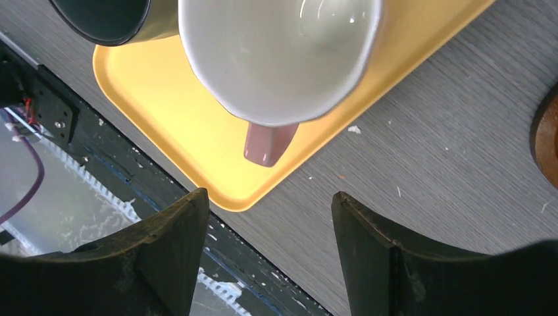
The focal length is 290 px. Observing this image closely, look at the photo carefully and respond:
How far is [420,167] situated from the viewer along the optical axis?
0.222 meters

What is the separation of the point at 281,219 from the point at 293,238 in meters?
0.026

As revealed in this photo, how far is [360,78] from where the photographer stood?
0.102 metres

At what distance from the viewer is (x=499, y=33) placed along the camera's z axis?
6.64 inches

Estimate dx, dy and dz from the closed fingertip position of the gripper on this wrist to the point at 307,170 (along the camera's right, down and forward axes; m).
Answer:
(0.033, -0.010, 0.115)

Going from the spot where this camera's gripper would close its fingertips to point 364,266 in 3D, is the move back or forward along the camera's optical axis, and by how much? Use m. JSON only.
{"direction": "back", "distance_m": 0.053}

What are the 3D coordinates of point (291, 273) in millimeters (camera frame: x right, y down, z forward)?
(19, 132, 336)

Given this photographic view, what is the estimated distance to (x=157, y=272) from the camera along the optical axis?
86 millimetres

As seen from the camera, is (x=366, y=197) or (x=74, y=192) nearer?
(x=366, y=197)

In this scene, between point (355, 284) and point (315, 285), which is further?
point (315, 285)

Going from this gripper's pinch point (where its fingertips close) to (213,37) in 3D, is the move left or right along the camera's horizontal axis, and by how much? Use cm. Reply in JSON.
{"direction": "left", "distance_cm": 2.5}

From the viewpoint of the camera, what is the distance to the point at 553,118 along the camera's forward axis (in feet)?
0.549

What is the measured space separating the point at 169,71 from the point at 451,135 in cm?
24.8

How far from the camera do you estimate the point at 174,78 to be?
0.898ft

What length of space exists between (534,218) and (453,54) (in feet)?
0.447

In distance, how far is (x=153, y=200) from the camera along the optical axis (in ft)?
1.234

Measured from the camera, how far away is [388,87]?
0.643 feet

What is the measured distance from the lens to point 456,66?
0.604 ft

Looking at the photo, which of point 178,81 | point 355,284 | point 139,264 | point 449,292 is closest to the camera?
point 449,292

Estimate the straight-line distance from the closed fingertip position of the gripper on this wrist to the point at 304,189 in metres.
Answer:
0.130

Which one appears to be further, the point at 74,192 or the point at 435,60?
the point at 74,192

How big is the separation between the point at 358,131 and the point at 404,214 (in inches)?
3.35

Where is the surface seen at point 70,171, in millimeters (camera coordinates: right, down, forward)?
(-306, 15, 421)

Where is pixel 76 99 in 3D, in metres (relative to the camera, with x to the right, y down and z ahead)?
(-0.244, -0.076, 0.346)

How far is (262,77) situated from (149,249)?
3.56 inches

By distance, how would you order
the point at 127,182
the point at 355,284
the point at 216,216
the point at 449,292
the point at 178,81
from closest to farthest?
the point at 449,292 → the point at 355,284 → the point at 178,81 → the point at 216,216 → the point at 127,182

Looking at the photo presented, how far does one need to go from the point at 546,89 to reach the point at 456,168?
70mm
